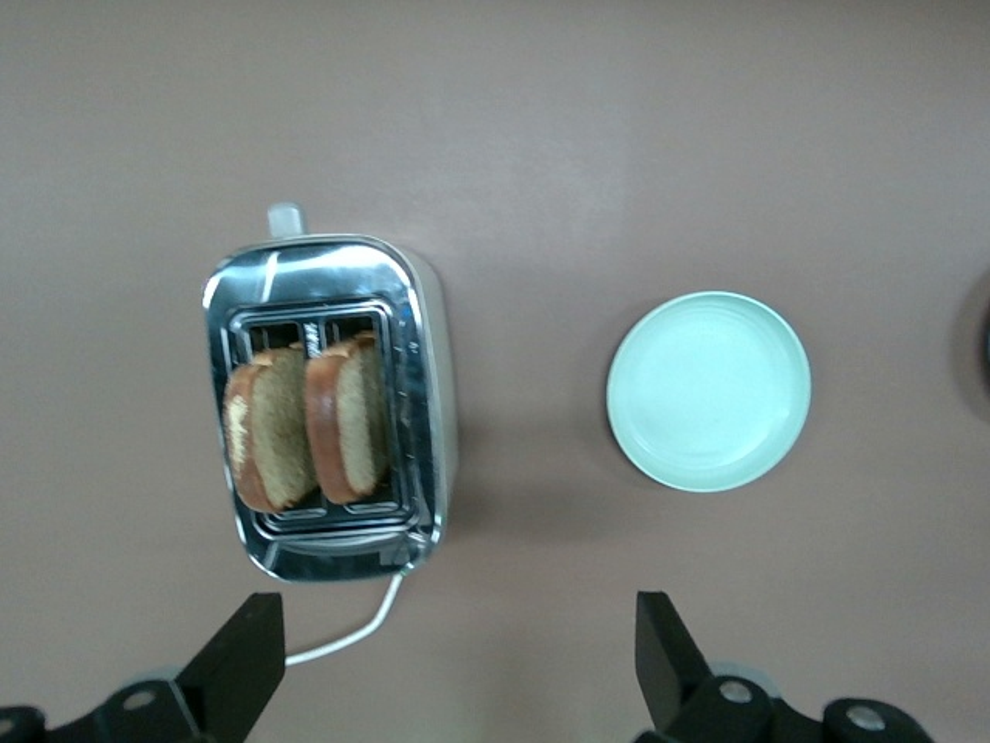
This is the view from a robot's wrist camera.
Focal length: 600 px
> Starting at the bread slice at <269, 455> in the picture, would you move down or up to reach the toaster at <307, 290>?
up
> To narrow the gripper's gap from the bread slice at <269, 455>, is a move to the left or to the right needed?
left
> Give the horizontal direction the toaster at <307, 290> has to move in to be centred in the image.
right
> do the fingertips overshoot the toaster at <307, 290> when the gripper goes 40cm forward? Return a boolean.
true
